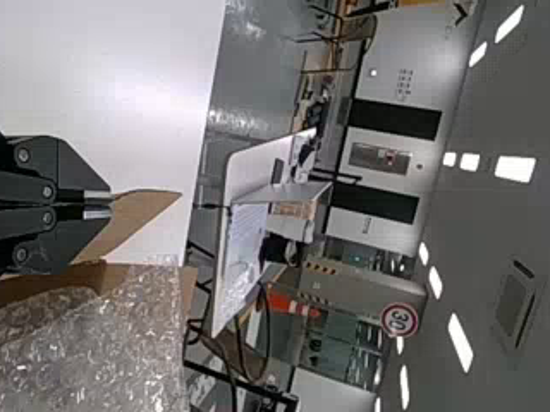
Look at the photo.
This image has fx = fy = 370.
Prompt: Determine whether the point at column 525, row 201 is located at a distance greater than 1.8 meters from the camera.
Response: Yes

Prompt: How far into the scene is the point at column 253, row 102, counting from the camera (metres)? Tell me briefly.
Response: 3.19 meters from the camera.

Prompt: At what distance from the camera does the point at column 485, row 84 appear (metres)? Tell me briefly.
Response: Somewhere near 7.13 meters.

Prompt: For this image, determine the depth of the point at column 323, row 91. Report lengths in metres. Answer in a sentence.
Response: The depth is 5.66 meters.

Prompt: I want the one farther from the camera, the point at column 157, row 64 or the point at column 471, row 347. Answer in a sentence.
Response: The point at column 471, row 347 is the farther one.

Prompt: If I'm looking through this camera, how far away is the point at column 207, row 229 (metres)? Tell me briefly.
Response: Maybe 2.77 meters.

